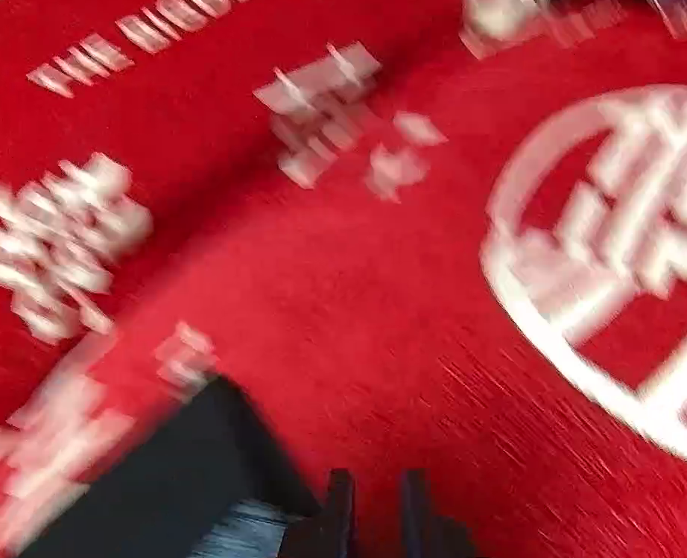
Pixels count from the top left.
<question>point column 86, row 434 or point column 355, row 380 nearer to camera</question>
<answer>point column 355, row 380</answer>
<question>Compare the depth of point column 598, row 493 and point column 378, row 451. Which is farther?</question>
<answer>point column 378, row 451</answer>
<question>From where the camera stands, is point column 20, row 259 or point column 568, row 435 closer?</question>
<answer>point column 568, row 435</answer>
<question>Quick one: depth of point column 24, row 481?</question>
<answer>~28.9 centimeters</answer>
